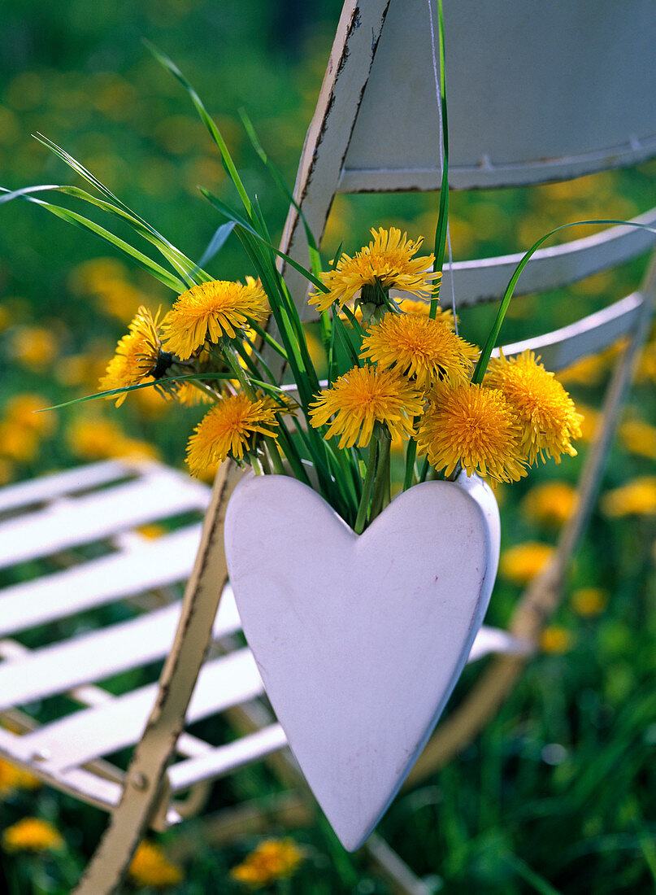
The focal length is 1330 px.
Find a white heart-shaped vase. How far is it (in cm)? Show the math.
Position in the image: (359, 626)
Edges: (349, 849), (400, 495)
Span in the image = √((400 - 349)² + (849 - 495)²) = 358 px
Real span ≈ 14.1 cm
Distance from the camera = focal length × real span / span in the image = 1330 × 14.1 / 358 = 52.4 cm
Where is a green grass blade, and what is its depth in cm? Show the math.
Position in the image: (206, 123)
Edges: (144, 38), (251, 214)
Span in the image = √((251 - 144)² + (214 - 38)²) = 206 px
Real span ≈ 7.9 cm
Distance from the camera = focal length × real span / span in the image = 1330 × 7.9 / 206 = 51.0 cm
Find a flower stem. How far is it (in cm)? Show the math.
Position in the image: (367, 488)
Edges: (358, 534), (375, 438)
Span in the image = √((375 - 358)² + (534 - 438)²) = 97 px
Real span ≈ 3.8 cm
Distance from the camera = focal length × real span / span in the image = 1330 × 3.8 / 97 = 52.1 cm
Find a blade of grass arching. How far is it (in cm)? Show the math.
Position in the image: (136, 387)
Edges: (35, 411), (232, 373)
Span in the image = √((232 - 35)² + (411 - 373)²) = 201 px
Real span ≈ 7.6 cm
Distance from the camera = focal length × real span / span in the image = 1330 × 7.6 / 201 = 50.3 cm
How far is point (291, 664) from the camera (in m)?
0.538
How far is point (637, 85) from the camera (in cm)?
63.4
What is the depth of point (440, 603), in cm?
50.7
